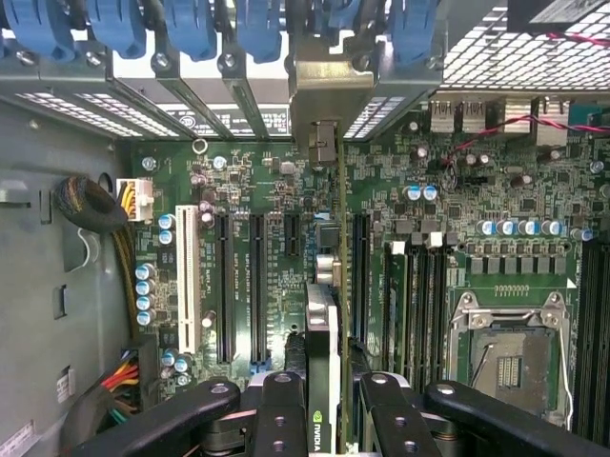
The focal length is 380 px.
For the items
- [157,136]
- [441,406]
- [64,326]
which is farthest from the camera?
[157,136]

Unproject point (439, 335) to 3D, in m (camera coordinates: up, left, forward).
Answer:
(-0.063, -0.083, 0.230)

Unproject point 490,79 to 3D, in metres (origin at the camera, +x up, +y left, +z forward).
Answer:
(0.071, -0.086, 0.172)

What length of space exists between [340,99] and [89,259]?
14.2 cm

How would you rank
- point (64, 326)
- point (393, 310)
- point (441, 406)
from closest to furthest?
1. point (441, 406)
2. point (64, 326)
3. point (393, 310)

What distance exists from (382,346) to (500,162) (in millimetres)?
133

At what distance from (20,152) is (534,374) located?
0.970ft

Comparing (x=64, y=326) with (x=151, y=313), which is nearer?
(x=64, y=326)

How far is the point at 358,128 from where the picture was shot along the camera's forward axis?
181mm

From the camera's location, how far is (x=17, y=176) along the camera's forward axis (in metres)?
0.141

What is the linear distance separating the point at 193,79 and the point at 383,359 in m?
0.189

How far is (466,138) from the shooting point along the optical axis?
8.80 inches

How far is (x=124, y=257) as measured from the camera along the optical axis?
0.713 feet

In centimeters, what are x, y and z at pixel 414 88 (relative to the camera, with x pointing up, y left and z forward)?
(4.6, -3.5, 11.9)

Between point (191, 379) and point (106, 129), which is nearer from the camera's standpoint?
point (106, 129)

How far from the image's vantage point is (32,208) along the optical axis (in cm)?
15.0

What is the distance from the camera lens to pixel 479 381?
0.234 m

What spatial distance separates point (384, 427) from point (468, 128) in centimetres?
17.9

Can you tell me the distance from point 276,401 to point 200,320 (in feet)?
0.478

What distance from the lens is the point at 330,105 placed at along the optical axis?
0.418 feet

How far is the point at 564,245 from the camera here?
23.0cm

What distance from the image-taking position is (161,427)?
0.081 meters

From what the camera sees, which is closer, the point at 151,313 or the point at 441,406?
the point at 441,406
